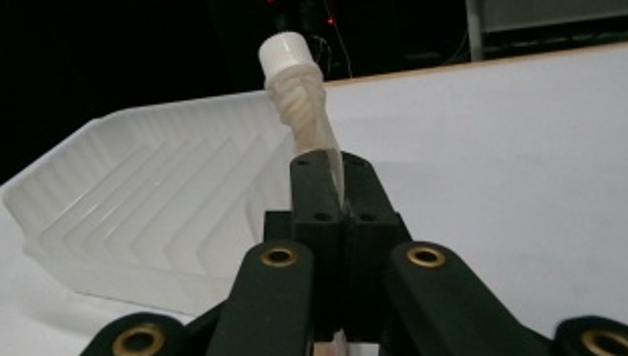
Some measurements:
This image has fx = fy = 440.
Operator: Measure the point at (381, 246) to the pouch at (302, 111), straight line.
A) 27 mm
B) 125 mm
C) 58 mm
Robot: C) 58 mm
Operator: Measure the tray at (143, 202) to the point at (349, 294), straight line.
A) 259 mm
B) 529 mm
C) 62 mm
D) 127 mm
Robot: A) 259 mm
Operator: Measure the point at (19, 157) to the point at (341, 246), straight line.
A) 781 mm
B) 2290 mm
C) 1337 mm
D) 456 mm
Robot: C) 1337 mm
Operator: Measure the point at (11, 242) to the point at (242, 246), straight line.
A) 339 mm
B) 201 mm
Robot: A) 339 mm
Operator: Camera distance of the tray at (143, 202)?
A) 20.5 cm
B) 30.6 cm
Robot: B) 30.6 cm
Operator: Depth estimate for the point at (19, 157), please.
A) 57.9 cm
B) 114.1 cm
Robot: B) 114.1 cm
